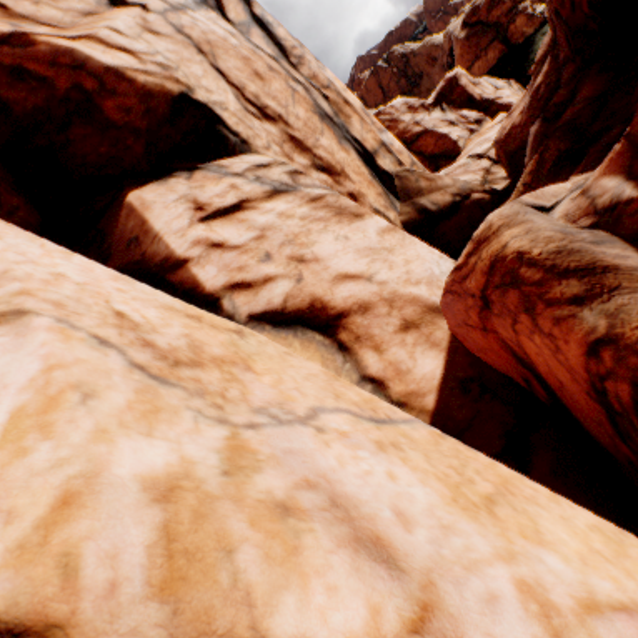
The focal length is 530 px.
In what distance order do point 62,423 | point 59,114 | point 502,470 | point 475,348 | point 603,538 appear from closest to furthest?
1. point 62,423
2. point 603,538
3. point 502,470
4. point 475,348
5. point 59,114

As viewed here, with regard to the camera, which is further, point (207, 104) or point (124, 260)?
point (207, 104)

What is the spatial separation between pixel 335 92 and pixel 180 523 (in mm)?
19691

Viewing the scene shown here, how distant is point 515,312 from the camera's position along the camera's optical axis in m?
5.72

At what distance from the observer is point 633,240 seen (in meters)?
5.35

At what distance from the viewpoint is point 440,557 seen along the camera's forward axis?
310 centimetres

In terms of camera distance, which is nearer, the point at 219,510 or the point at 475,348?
the point at 219,510

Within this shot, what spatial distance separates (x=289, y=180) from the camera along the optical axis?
11.9 metres

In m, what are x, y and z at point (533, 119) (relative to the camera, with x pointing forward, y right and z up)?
(15.93, 6.75, 6.29)

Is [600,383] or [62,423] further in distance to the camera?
[600,383]

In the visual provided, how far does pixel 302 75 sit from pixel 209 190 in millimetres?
9764

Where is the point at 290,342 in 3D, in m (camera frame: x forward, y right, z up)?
(8.23, -0.40, -0.33)

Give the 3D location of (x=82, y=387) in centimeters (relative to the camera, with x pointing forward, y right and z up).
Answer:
(367, -154, -44)

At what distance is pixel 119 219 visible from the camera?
11.1m

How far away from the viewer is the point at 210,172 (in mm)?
12076

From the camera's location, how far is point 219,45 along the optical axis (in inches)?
614

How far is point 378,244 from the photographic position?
997cm

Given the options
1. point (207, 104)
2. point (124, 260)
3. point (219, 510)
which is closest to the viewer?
point (219, 510)

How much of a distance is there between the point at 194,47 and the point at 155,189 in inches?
218

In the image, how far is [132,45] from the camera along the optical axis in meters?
12.7

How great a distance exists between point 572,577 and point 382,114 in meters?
34.7

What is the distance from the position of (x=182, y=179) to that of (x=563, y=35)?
1005 centimetres

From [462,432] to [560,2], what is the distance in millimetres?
10535
